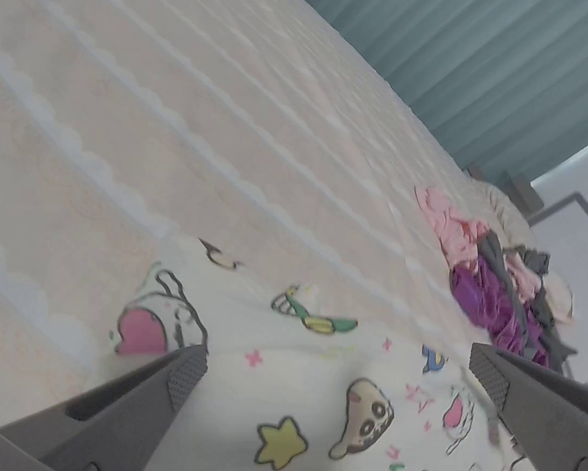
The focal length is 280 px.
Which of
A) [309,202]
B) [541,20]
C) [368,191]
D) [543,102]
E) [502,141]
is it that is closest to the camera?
[309,202]

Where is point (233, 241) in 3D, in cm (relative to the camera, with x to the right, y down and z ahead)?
(-4.1, 0.4, 19.2)

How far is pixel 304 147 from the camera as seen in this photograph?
0.308 m

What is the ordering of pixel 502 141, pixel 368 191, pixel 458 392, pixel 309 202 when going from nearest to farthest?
pixel 458 392, pixel 309 202, pixel 368 191, pixel 502 141

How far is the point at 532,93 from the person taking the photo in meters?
1.038

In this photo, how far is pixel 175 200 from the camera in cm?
17.7

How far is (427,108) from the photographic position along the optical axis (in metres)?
1.299

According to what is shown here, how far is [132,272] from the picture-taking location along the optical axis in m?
0.140

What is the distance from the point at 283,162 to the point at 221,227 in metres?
0.110

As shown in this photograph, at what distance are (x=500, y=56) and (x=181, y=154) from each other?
5.180ft

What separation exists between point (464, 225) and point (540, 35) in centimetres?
130.6

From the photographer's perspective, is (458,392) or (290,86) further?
(290,86)

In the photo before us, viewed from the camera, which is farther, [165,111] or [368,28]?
[368,28]

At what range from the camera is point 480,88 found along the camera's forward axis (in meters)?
1.131

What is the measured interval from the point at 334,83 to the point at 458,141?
1.254m

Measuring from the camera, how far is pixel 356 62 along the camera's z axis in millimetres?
796

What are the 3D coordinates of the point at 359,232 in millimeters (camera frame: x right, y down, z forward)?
(69, -3, 292)

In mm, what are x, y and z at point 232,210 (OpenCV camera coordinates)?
(-45, -18, 203)

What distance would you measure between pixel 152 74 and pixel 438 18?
141.3 centimetres

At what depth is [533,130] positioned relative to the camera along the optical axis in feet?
3.872

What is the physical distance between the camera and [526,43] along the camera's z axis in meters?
0.883

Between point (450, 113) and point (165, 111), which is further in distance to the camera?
point (450, 113)

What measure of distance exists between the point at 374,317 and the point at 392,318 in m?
0.024
